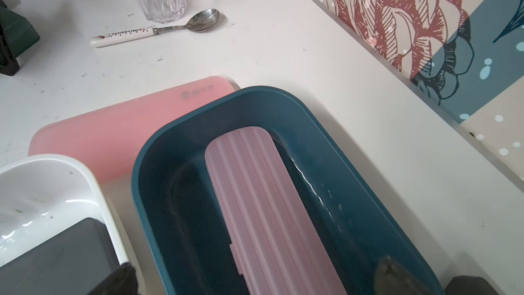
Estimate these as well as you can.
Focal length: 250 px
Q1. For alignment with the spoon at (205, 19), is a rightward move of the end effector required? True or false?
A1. false

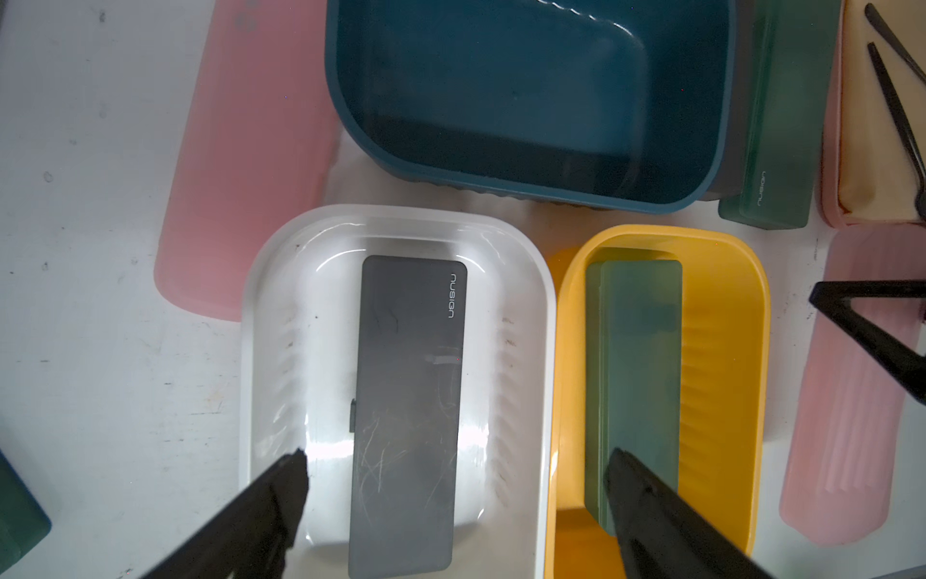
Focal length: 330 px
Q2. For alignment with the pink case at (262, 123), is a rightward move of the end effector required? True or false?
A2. false

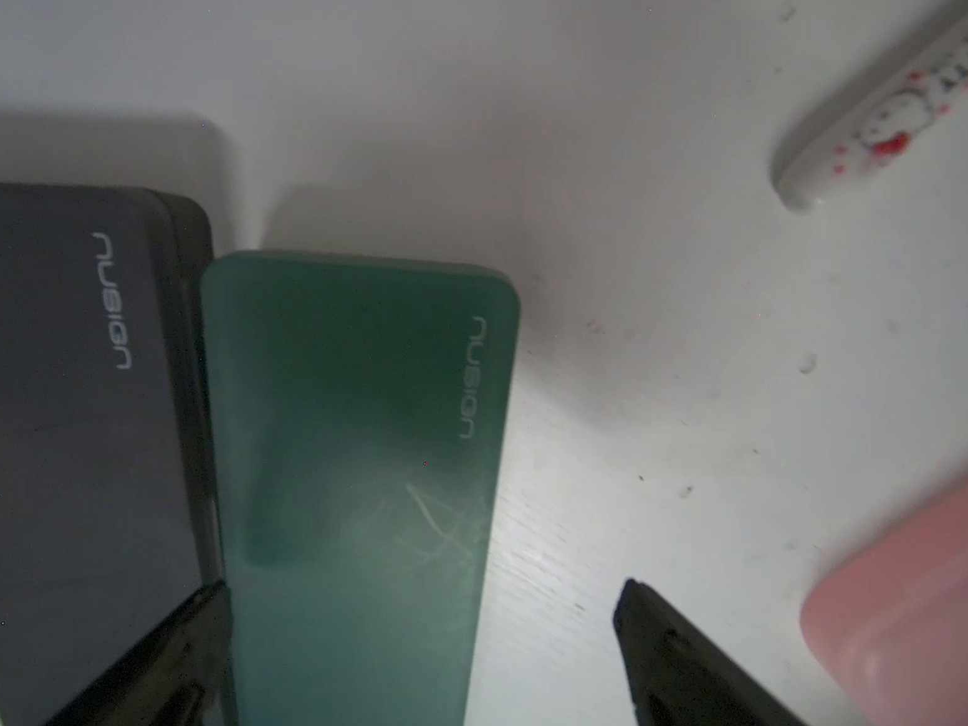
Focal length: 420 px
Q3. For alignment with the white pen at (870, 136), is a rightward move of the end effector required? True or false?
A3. true

